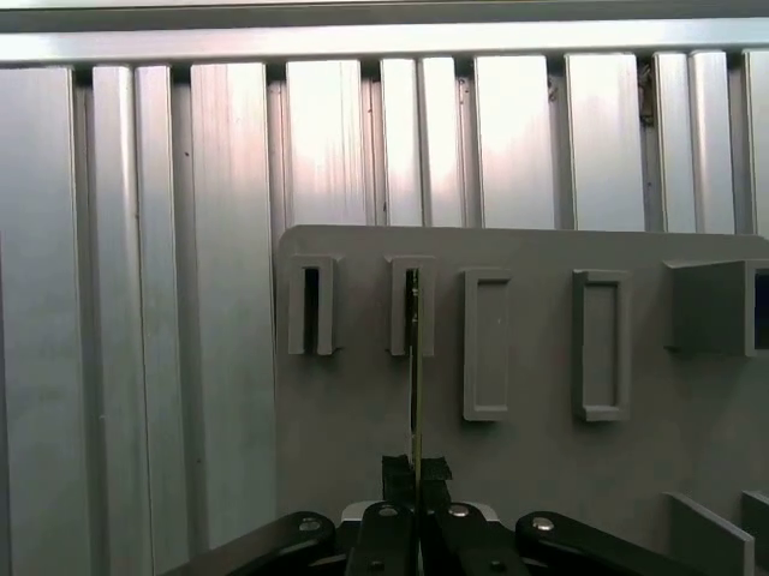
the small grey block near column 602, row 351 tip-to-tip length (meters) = 0.058
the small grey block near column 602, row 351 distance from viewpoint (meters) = 0.184
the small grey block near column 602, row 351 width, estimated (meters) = 0.021
